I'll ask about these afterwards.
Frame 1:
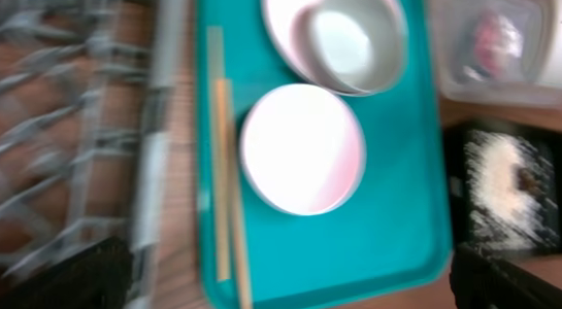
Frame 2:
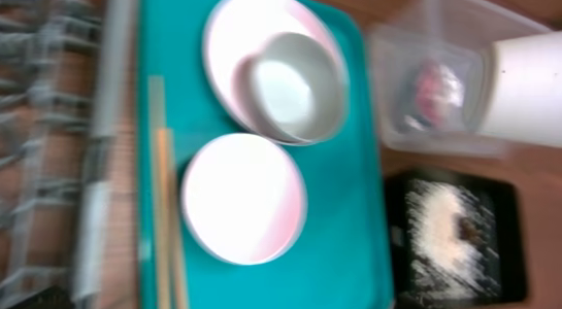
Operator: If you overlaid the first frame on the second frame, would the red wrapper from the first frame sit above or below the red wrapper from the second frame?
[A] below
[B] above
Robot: [B] above
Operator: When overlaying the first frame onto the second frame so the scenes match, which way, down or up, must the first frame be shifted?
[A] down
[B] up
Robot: [A] down
